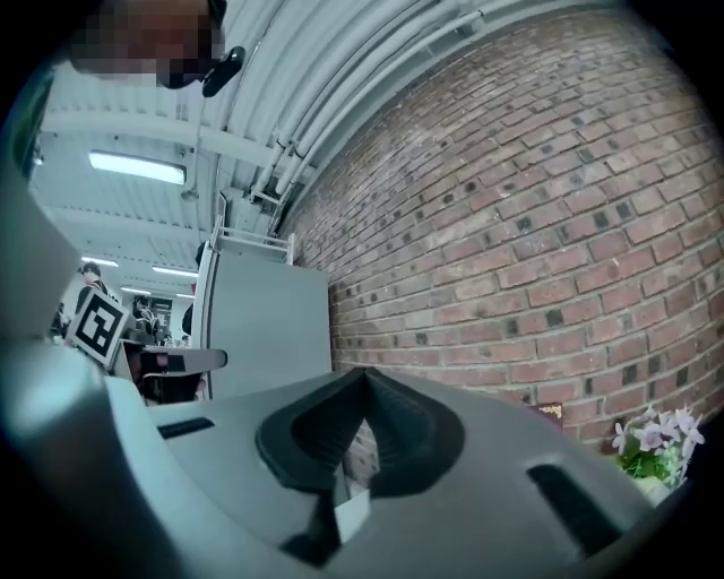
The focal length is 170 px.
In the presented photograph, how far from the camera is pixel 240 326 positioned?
514mm

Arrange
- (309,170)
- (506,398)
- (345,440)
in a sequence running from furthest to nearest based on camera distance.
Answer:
(309,170) > (506,398) > (345,440)

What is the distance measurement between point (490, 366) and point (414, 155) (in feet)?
2.60

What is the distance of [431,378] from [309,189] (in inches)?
68.63

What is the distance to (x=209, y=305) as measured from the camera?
1.499ft

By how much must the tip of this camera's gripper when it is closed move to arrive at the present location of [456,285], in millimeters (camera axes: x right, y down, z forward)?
(265, -45, 339)

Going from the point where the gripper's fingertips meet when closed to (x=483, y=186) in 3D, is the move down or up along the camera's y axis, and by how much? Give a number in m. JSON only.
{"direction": "up", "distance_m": 0.338}

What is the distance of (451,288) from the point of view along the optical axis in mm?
454

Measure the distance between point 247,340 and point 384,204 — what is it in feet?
2.51

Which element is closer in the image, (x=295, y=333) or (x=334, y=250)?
(x=295, y=333)

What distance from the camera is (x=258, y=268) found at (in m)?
0.61

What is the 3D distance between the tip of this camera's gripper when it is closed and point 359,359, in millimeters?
647

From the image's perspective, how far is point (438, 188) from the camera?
20.22 inches

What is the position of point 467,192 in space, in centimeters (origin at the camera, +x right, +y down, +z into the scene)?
(31.4, -27.4, 43.7)

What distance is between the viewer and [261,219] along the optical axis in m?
1.85

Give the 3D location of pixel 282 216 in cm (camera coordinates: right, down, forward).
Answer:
(-108.0, -87.1, 202.7)

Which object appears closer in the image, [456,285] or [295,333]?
[456,285]

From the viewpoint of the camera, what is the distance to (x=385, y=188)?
0.71m

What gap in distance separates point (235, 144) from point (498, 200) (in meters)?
2.02

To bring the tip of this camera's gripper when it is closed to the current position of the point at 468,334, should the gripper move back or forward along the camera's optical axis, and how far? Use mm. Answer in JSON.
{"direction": "forward", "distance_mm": 294}

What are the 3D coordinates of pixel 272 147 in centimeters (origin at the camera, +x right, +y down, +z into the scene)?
(-93.4, -136.7, 132.4)

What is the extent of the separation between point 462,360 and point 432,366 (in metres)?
0.09

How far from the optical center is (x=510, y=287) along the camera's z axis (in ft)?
1.11

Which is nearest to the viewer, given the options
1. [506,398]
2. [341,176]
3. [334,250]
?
[506,398]

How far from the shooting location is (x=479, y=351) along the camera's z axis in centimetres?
37.3

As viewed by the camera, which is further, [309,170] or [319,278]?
[309,170]

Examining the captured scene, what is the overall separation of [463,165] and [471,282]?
0.39 m
